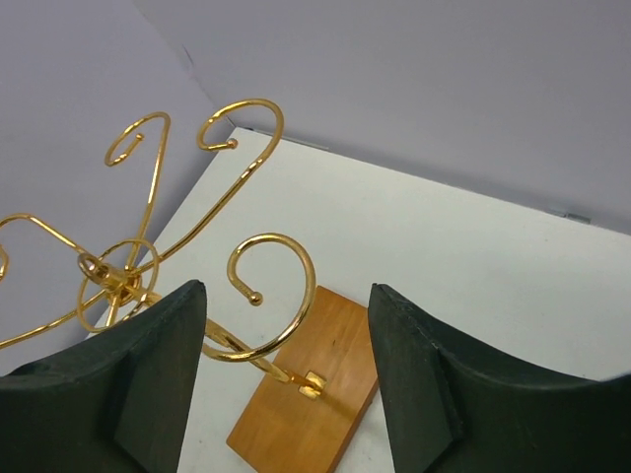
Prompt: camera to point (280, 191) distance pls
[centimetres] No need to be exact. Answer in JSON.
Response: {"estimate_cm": 66}

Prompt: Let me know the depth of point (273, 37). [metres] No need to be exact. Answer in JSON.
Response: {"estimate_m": 0.50}

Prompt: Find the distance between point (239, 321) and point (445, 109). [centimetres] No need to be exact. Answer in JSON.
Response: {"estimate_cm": 37}

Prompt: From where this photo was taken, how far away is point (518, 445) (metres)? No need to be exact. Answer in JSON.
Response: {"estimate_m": 0.06}

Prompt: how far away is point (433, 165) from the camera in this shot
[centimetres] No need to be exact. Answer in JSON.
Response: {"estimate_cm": 56}

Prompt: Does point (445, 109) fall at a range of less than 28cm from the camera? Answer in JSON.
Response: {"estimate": false}

